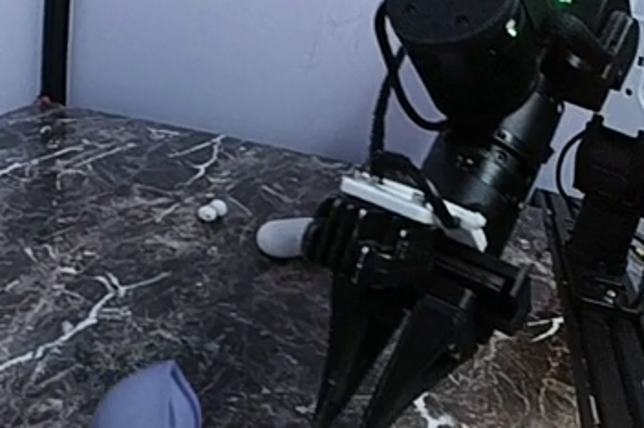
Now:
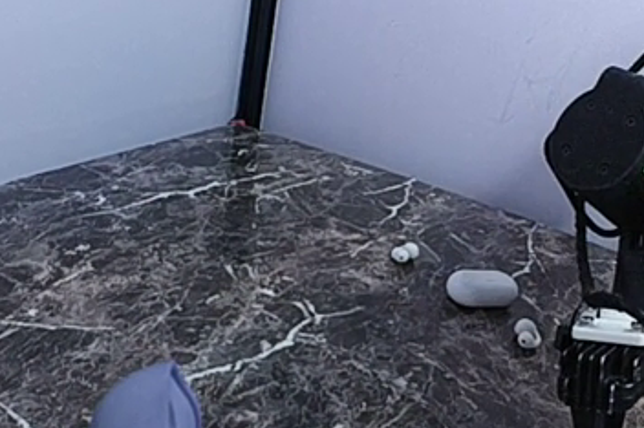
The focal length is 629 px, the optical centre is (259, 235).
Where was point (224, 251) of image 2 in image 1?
[23, 234]
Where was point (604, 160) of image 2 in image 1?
moved
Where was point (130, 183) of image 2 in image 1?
out of view
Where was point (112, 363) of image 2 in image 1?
out of view
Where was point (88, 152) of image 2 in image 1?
out of view
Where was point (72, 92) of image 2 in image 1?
out of view
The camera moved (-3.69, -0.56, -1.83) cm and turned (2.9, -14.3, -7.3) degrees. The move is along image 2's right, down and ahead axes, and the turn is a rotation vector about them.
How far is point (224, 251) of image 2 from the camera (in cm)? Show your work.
Same point in image 1: (23, 234)
Lens distortion: too large to triangulate
Depth by eye: about 55.6 cm
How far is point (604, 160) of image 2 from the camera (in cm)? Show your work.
Same point in image 1: it moved, so can't triangulate
Depth by eye: about 26.6 cm
